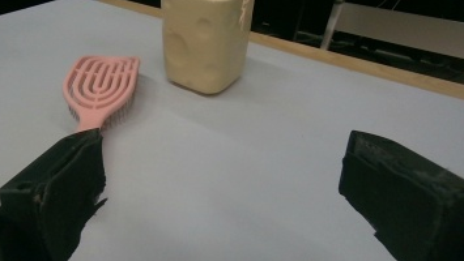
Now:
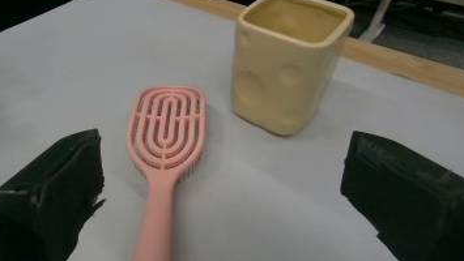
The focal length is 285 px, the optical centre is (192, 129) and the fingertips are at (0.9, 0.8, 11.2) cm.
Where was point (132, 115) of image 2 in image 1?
[71, 70]
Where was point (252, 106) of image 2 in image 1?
[180, 67]
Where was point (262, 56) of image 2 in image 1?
[181, 16]
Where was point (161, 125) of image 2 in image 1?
[97, 79]
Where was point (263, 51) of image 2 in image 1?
[181, 11]
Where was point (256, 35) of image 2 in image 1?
out of view
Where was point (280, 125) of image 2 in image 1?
[204, 83]
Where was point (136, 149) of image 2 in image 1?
[72, 95]
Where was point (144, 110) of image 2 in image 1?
[83, 68]
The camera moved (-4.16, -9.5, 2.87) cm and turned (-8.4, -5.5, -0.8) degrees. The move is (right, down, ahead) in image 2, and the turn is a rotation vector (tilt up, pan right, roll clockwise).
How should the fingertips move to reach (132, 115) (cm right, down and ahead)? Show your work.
In image 1: (71, 70)
Lens distortion: small
With the camera's turn undone = (71, 70) rotated by (8.4, 5.5, 0.8) degrees = (99, 26)
Parallax in y = 26 - 115 = -89 px
Pixels from centre = 26 - 129 = -103 px
Depth = (focal length * move down - pixels from centre * move ahead) / parallax = (285 * (-9.5) - (-103) * 2.87) / (-89) = (-2707.5 - (-295.61)) / (-89) = -2411.89 / (-89) = 27.1 cm
Right of the camera = (x - centre x) * depth / focal length = (132 - 192) * 27.1 / 285 = -5.7 cm
Down from the camera = (y - centre y) * depth / focal length = (115 - 129) * 27.1 / 285 = -1.3 cm
From the fingertips = (right, down, depth) - fingertips = (-5.7, -1.3, 27.1) - (0.9, 0.8, 11.2) = (-6.6, -2.1, 15.9) cm
Between the fingers? no
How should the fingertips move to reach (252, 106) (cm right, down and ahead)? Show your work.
In image 1: (180, 67)
Lens distortion: small
With the camera's turn undone = (180, 67) rotated by (8.4, 5.5, 0.8) degrees = (209, 21)
Parallax in y = 21 - 106 = -85 px
Pixels from centre = 21 - 129 = -108 px
Depth = (focal length * move down - pixels from centre * move ahead) / parallax = (285 * (-9.5) - (-108) * 2.87) / (-85) = (-2707.5 - (-309.96)) / (-85) = -2397.54 / (-85) = 28.2 cm
Right of the camera = (x - centre x) * depth / focal length = (252 - 192) * 28.2 / 285 = 5.9 cm
Down from the camera = (y - centre y) * depth / focal length = (106 - 129) * 28.2 / 285 = -2.3 cm
From the fingertips = (right, down, depth) - fingertips = (5.9, -2.3, 28.2) - (0.9, 0.8, 11.2) = (5.0, -3.1, 17.0) cm
Between the fingers? no
